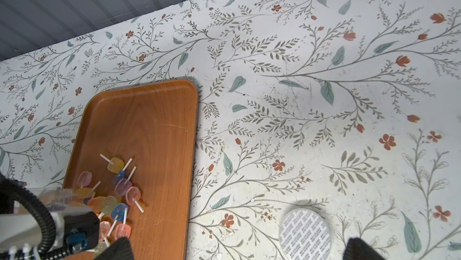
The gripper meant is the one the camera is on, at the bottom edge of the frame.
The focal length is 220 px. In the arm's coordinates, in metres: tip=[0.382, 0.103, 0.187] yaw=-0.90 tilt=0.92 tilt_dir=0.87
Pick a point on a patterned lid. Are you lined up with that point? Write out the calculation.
Patterned lid: at (303, 230)
Where the gripper would land if lowered straight down: (280, 241)
Gap right in the picture: about 0.027 m
Gap up in the picture: about 0.011 m
Picture right, in the arm's axes = (cos(yaw), sin(yaw)) = (cos(-0.90), sin(-0.90)) = (0.622, -0.783)
Picture up, in the arm's axes = (-sin(yaw), cos(yaw)) = (0.783, 0.622)
Move = gap right * picture right + gap up * picture up = 0.027 * (0.622, -0.783) + 0.011 * (0.783, 0.622) = (0.025, -0.014) m
Target = tip + move = (0.382, 0.103) + (0.025, -0.014) = (0.407, 0.089) m
Distance to move = sqrt(0.025^2 + (-0.014)^2) = 0.029 m
Lined up (within 0.02 m)? 0.029 >= 0.02, so no
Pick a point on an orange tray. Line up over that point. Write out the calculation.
Orange tray: at (138, 122)
Where the gripper would land if lowered straight down: (280, 241)
Gap right in the picture: about -0.216 m
Gap up in the picture: about 0.160 m
Picture right, in the arm's axes = (cos(yaw), sin(yaw)) = (cos(-0.90), sin(-0.90)) = (0.622, -0.783)
Picture up, in the arm's axes = (-sin(yaw), cos(yaw)) = (0.783, 0.622)
Move = gap right * picture right + gap up * picture up = -0.216 * (0.622, -0.783) + 0.160 * (0.783, 0.622) = (-0.009, 0.269) m
Target = tip + move = (0.382, 0.103) + (-0.009, 0.269) = (0.373, 0.372) m
Distance to move = sqrt((-0.009)^2 + 0.269^2) = 0.269 m
Lined up before moving (within 0.02 m)? 0.269 >= 0.02, so no
